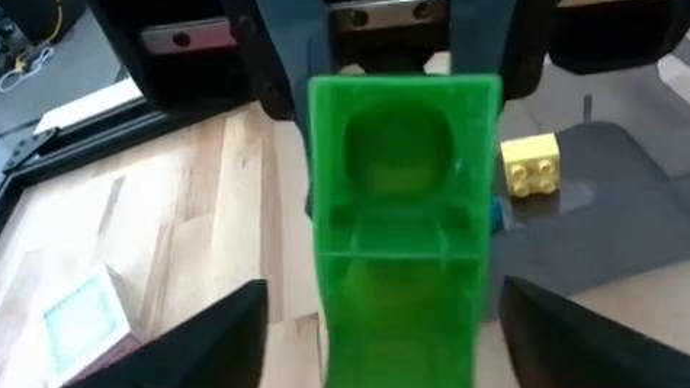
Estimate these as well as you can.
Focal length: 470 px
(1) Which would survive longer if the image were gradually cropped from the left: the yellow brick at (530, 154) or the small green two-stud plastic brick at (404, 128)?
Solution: the yellow brick
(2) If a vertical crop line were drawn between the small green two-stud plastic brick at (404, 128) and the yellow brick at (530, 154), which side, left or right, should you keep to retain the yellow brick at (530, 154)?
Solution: right
